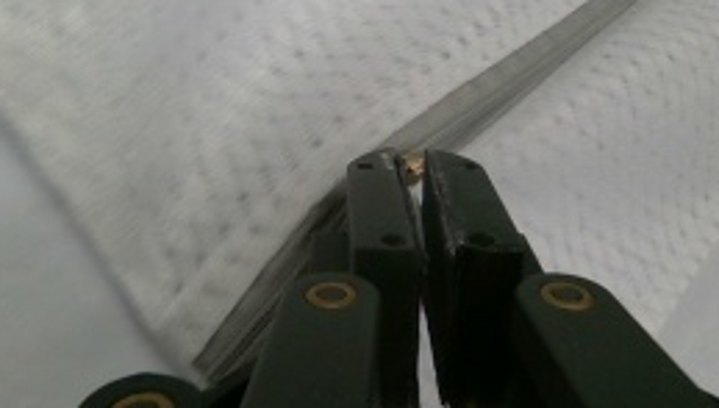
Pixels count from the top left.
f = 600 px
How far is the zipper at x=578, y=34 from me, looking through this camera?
17.7 cm
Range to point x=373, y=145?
12.9 cm
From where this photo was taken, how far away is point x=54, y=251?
10.8 cm
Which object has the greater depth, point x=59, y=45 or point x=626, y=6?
point x=626, y=6
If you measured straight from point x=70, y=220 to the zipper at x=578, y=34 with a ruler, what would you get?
14.6 cm
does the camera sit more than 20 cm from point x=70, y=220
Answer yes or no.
no
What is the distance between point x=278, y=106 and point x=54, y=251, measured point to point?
5.0 cm
